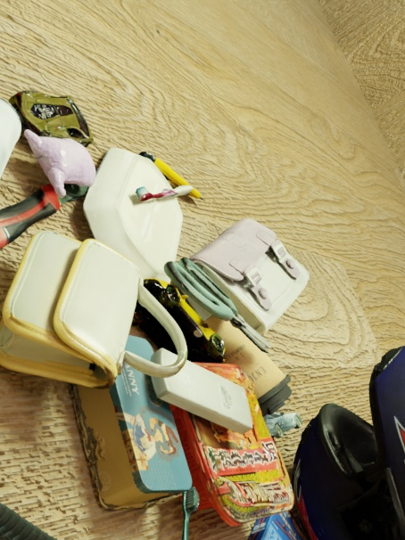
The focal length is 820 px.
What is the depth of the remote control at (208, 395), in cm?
86.0
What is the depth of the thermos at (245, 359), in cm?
104.8
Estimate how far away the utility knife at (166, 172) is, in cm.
120.4
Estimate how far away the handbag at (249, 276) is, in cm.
115.6
